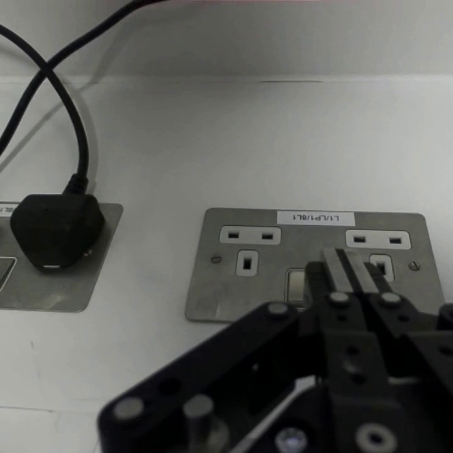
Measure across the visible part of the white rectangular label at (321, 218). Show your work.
Physical size ~ 5.1 cm
Edges: (277, 217), (354, 219)
Apparent size = sqrt((354 - 277)**2 + (219 - 217)**2) = 77 px
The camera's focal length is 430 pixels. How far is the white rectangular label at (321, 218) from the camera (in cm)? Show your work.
Distance = focal length * physical size / apparent size = 430 * 5.1 / 77 = 28.5 cm
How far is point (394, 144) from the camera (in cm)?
33.1
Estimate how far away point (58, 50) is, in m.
0.392
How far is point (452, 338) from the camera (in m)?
0.101
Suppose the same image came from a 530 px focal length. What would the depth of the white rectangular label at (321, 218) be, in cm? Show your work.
Distance = focal length * physical size / apparent size = 530 * 5.1 / 77 = 35.1 cm
